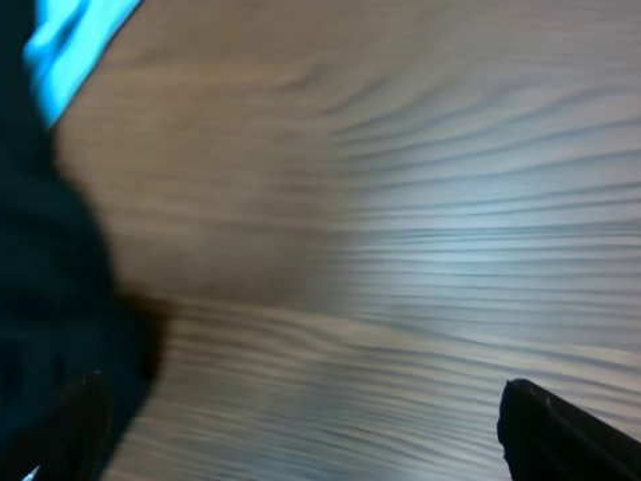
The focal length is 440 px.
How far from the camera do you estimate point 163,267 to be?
0.725 feet

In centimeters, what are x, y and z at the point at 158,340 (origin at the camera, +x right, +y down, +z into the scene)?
(-8.3, 5.1, 21.9)

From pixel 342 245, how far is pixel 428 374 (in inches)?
2.91

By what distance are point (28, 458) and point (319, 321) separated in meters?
0.152

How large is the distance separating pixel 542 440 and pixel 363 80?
18.0 centimetres

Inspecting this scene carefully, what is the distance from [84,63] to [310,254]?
158 mm

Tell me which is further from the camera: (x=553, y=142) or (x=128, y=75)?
(x=128, y=75)

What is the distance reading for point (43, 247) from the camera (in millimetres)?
220

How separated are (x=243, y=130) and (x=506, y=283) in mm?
149

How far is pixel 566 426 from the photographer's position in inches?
2.92

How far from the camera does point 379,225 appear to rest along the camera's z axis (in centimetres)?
21.3

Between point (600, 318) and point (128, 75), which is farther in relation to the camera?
point (128, 75)

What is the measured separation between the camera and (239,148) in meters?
0.220

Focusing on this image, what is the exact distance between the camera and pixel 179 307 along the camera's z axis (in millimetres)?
219

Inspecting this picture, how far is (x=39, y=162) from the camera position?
0.226 meters

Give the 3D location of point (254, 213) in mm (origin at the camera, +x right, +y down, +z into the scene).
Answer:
(-33, -14, 218)

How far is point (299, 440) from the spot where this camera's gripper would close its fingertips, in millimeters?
132

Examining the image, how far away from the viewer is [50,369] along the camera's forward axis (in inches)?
8.49

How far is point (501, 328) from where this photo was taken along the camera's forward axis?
20.6 centimetres

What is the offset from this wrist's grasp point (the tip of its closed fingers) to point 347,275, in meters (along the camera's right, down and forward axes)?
(0.017, -0.017, 0.118)

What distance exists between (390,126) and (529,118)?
0.215 ft

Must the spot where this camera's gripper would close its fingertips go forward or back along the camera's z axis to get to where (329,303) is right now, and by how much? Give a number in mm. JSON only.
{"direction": "forward", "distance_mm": 118}

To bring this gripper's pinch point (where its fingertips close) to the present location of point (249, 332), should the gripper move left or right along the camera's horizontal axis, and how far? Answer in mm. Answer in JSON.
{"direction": "left", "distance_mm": 32}

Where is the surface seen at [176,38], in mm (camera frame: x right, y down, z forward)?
(-76, -107, 226)

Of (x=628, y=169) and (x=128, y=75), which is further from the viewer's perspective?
(x=128, y=75)
